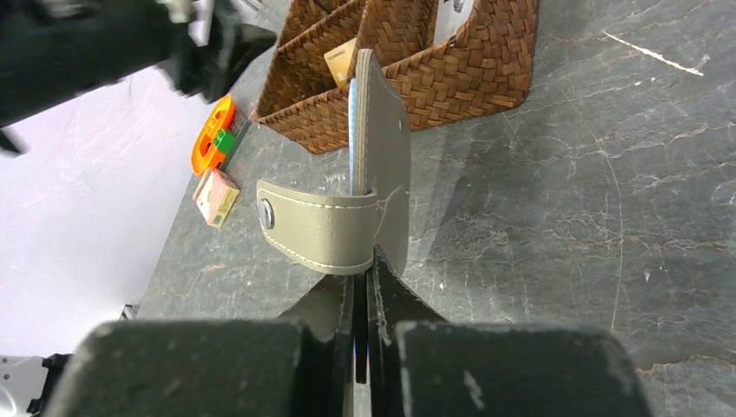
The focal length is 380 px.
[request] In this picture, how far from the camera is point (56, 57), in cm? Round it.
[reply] It's roughly 20 cm from the lens.
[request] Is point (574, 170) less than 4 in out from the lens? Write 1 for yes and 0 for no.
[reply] 0
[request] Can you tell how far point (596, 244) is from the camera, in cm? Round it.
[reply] 20 cm or so.
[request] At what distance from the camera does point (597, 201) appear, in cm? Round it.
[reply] 21 cm or so.
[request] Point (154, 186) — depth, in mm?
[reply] Looks like 762 mm.
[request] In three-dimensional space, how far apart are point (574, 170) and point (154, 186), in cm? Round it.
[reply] 78 cm
